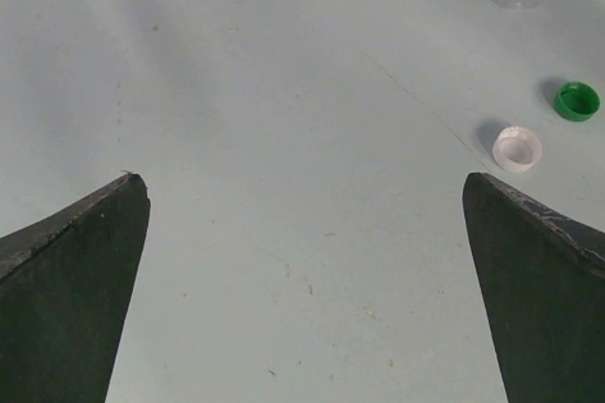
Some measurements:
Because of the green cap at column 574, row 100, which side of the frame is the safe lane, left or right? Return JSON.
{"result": "left"}

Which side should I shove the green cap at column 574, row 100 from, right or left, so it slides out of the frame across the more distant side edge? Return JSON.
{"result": "right"}

